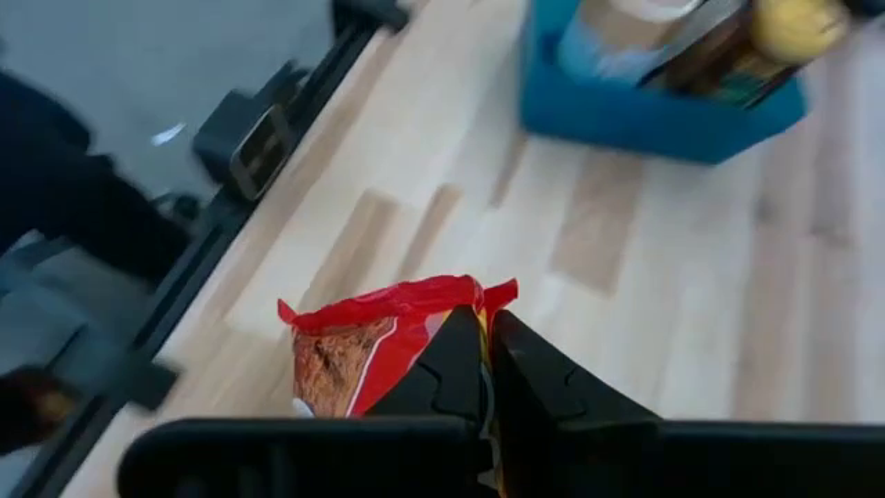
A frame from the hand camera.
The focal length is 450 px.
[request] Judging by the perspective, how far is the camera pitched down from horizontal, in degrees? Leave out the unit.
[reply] 67
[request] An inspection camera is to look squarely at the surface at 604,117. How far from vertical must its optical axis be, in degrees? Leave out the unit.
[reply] 85
